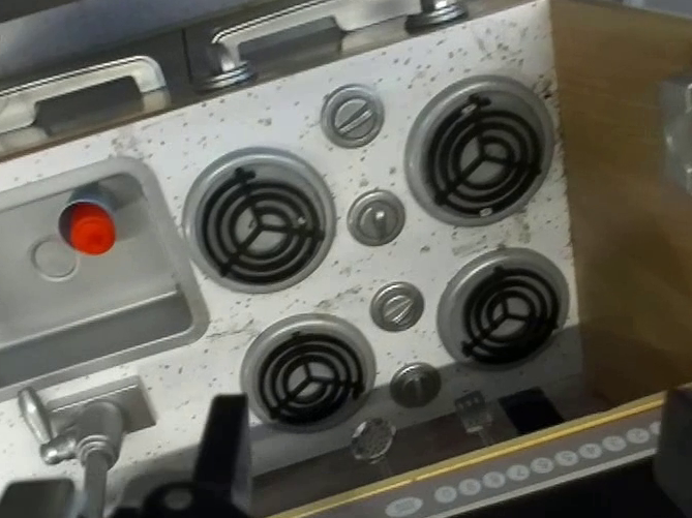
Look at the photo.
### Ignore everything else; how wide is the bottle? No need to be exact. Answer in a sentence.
The estimated width of the bottle is 0.05 metres.

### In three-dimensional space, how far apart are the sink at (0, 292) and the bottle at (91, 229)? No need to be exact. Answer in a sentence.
The segment joining the sink and the bottle has a length of 0.17 metres.

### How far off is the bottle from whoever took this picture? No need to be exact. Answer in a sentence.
The depth of the bottle is 0.61 metres.

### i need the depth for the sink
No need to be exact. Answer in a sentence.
In camera coordinates, the sink has a depth of 0.72 metres.

